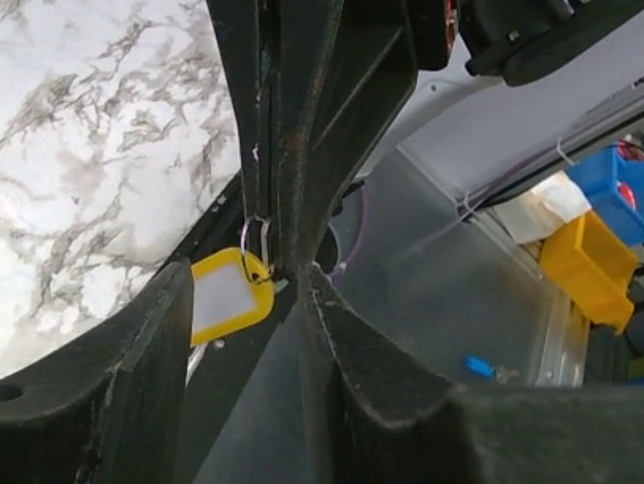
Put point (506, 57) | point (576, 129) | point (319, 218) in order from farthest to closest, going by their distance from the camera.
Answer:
point (576, 129) > point (506, 57) > point (319, 218)

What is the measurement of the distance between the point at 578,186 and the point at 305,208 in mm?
1043

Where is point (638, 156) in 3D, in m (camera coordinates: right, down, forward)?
(0.626, -0.172, 1.272)

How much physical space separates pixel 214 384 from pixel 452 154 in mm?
529

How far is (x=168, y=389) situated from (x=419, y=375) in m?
0.051

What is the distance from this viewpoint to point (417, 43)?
18.9 cm

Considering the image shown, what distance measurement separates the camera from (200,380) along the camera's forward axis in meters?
0.616

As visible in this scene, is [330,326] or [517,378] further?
[517,378]

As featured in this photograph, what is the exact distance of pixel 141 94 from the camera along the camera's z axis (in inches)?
27.67

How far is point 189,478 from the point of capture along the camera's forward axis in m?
0.574

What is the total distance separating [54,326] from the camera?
1.802 feet

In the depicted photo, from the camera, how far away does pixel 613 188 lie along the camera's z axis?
42.04 inches

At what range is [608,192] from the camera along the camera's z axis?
3.498ft

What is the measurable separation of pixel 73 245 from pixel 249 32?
49.2cm

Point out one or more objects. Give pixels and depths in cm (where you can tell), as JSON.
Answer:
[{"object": "keyring", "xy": [257, 240]}, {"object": "keys", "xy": [227, 297], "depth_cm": 16.9}]

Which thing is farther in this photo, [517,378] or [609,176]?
[609,176]

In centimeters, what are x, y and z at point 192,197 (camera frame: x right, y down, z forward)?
(-14.7, -5.0, 69.3)

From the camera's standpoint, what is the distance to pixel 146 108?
0.699 m
